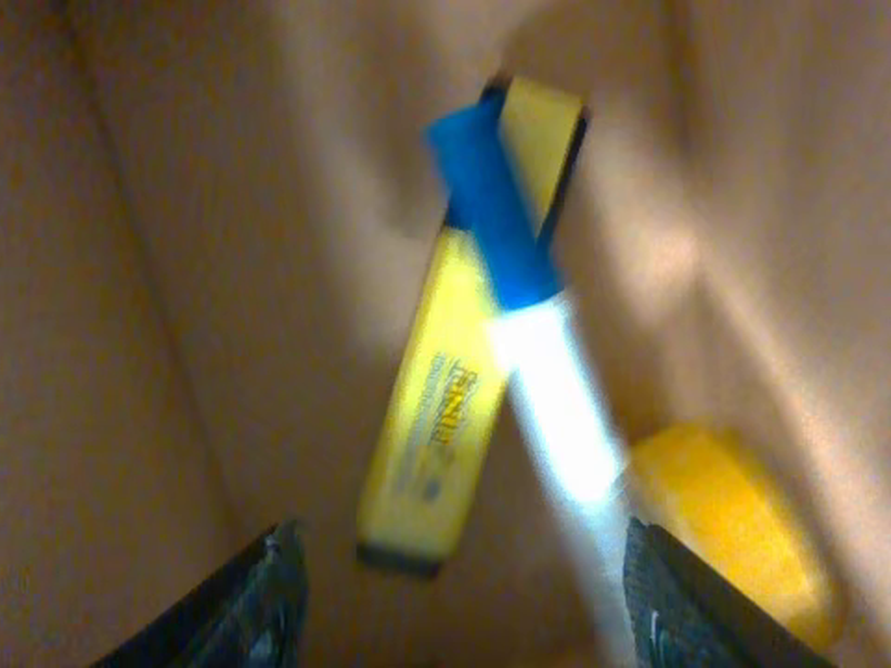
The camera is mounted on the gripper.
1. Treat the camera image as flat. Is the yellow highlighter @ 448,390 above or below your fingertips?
above
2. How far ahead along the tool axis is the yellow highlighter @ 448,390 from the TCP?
49 millimeters
